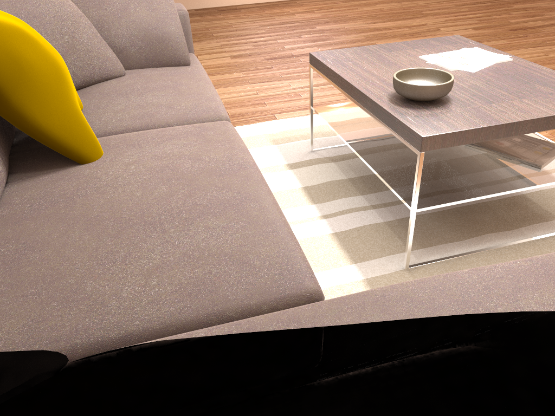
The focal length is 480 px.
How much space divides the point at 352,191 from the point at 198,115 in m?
0.90

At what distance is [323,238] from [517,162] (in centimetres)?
85

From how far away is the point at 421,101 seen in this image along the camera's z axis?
1.79 m

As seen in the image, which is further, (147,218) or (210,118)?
(210,118)

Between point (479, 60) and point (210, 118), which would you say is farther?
point (479, 60)

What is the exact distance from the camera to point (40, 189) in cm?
132

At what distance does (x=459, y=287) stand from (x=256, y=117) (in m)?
2.45

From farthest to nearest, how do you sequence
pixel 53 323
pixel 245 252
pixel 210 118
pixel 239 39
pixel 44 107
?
pixel 239 39
pixel 210 118
pixel 44 107
pixel 245 252
pixel 53 323

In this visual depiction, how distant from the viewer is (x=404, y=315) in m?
0.88

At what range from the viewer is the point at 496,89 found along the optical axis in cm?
187

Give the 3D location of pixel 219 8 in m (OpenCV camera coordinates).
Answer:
(-0.81, -2.76, 6.65)

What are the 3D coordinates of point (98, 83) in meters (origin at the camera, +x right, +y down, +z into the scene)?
(-0.77, -0.53, 2.06)

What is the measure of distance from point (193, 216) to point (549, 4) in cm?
652

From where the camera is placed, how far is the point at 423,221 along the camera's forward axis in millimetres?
2097

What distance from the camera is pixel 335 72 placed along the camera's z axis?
2144mm

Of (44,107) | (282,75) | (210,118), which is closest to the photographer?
(44,107)

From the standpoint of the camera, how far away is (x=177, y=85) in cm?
205

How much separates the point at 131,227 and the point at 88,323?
282mm

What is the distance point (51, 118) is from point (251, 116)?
1.96m

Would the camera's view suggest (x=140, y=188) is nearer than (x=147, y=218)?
No

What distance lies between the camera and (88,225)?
115 centimetres

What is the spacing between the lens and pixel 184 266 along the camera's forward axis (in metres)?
1.02

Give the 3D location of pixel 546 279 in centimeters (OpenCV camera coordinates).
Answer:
(54, 14, 96)
